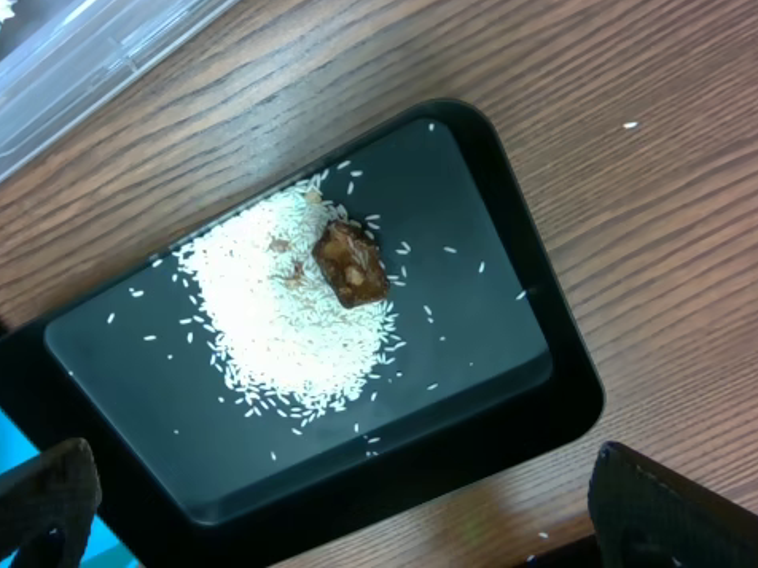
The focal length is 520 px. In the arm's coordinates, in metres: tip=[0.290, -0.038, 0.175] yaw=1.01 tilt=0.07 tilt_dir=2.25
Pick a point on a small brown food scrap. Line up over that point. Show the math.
Small brown food scrap: pixel (347, 256)
Going straight down, the gripper lands at: (335, 230)
Offset right in the image ≈ 0.007 m
Offset up in the image ≈ -0.012 m
Image right, in the arm's axes = (cos(yaw), sin(yaw)) = (cos(1.01), sin(1.01)) = (0.532, 0.847)
Image up, in the arm's axes = (-sin(yaw), cos(yaw)) = (-0.847, 0.532)
Move = offset right × image right + offset up × image up = 0.007 × (0.532, 0.847) + (-0.012) × (-0.847, 0.532) = (0.014, 0.000) m
Target = tip + move = (0.290, -0.038) + (0.014, 0.000) = (0.304, -0.038) m
Length of the move = √(0.014² + 0.000²) = 0.014 m
Lined up before the move (within 0.02 m)? 0.014 < 0.02, so yes
